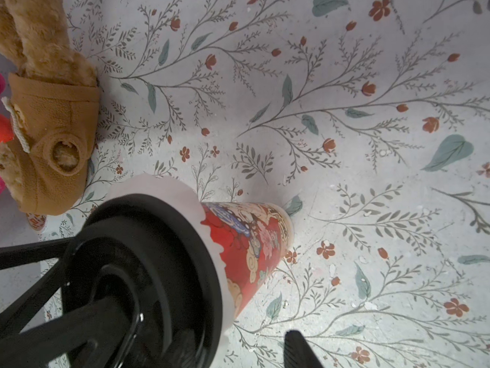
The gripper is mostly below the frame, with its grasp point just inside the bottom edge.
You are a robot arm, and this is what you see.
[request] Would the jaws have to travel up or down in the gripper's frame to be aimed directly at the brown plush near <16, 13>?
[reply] Up
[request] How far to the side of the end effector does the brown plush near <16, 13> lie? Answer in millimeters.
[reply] Left by 256 mm
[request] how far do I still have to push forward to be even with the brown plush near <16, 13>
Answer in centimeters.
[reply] 27.9 cm
